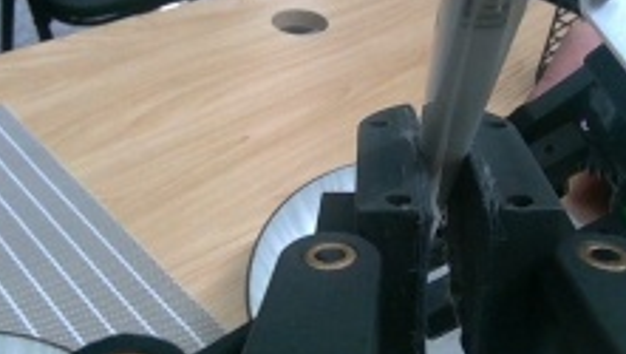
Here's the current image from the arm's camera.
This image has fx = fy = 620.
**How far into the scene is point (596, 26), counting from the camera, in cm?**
13.5

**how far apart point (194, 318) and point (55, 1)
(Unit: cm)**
82.0

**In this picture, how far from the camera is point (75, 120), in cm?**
41.9

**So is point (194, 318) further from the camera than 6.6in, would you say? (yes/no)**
Yes

